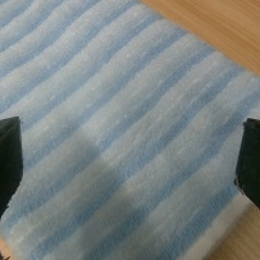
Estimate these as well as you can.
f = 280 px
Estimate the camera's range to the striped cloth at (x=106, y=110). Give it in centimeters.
16 cm
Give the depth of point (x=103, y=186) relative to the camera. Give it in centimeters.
15 cm
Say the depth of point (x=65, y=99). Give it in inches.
7 in
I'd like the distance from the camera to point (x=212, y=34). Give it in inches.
7 in
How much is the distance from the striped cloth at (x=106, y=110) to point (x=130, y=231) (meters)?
0.07 m
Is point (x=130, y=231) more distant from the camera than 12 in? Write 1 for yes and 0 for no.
0
